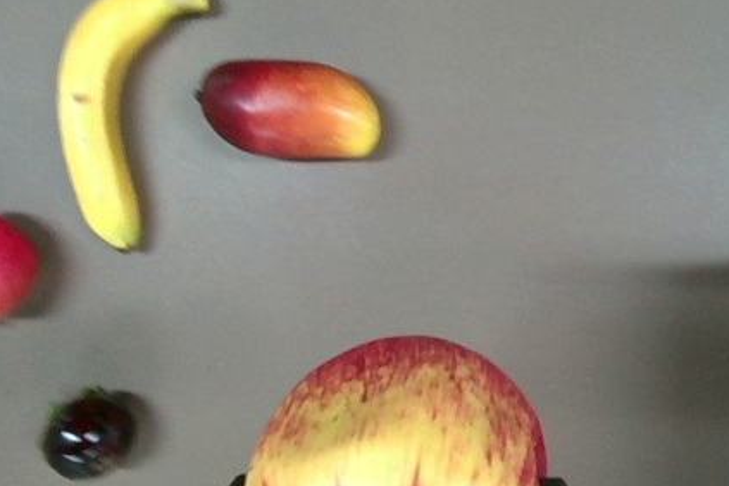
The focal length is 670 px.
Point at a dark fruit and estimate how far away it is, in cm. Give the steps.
Position in the image: (92, 431)
Edges: (72, 401), (106, 471)
Span in the image = √((106 - 72)² + (471 - 401)²) = 78 px
True span ≈ 5.5 cm
Depth = focal length × true span / span in the image = 670 × 5.5 / 78 = 47.2 cm
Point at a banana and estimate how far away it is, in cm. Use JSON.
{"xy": [126, 18], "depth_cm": 44.9}
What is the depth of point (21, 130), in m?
0.490
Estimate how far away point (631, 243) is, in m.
0.485
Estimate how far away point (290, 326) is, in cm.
49.9
